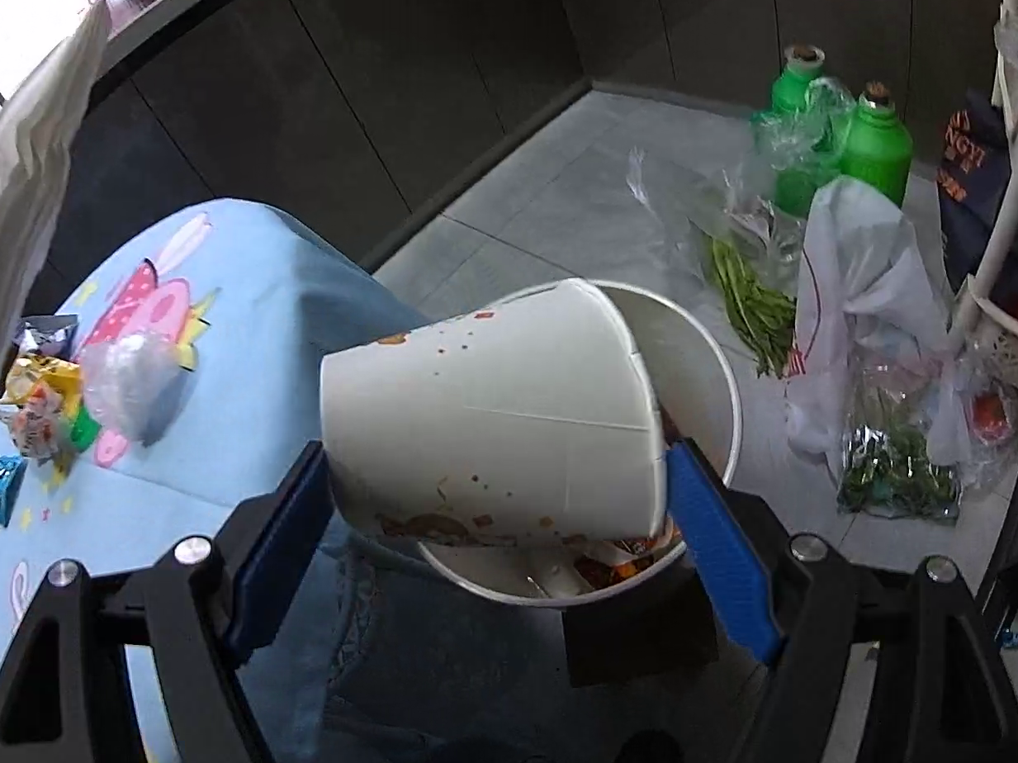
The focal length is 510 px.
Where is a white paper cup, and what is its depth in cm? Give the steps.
Pixel: (504, 424)
Edges: (328, 458), (654, 399)
Apparent size = √((654 - 328)² + (458 - 399)²) = 331 px
Physical size ≈ 7.9 cm
Depth = focal length × physical size / apparent size = 510 × 7.9 / 331 = 12.2 cm
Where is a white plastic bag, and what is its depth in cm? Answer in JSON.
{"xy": [862, 290], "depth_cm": 58.5}
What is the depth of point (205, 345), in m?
0.253
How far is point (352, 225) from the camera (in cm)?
112.7
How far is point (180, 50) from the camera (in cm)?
69.9
